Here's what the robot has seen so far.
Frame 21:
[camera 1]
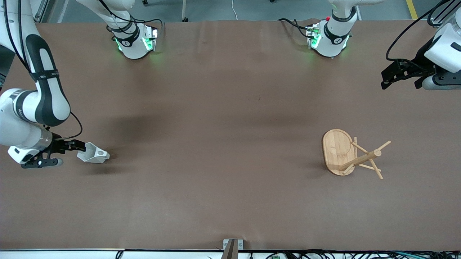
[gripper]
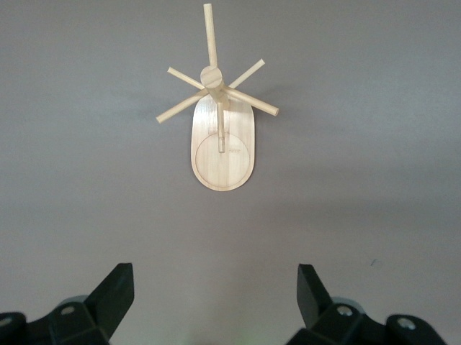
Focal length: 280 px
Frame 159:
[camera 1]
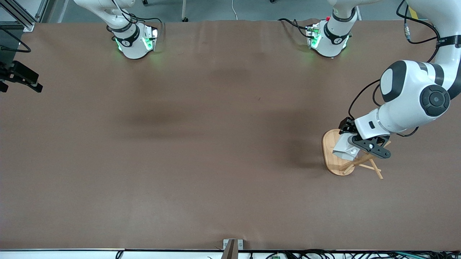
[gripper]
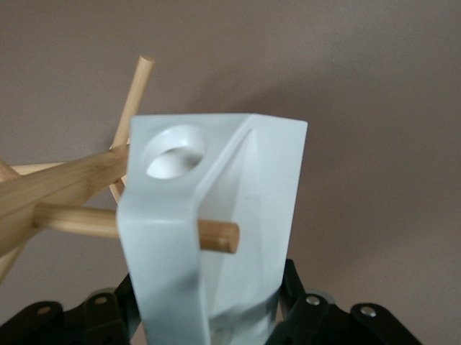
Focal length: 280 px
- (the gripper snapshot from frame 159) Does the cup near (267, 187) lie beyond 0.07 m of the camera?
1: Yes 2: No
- 1
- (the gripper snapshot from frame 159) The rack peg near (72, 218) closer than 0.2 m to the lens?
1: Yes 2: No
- 1
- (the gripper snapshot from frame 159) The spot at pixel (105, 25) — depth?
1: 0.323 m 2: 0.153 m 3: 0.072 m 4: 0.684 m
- 1
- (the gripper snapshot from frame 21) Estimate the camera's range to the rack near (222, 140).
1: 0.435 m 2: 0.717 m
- 1
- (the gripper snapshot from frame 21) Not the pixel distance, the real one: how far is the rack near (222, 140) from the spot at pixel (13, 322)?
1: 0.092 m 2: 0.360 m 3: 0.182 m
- 2
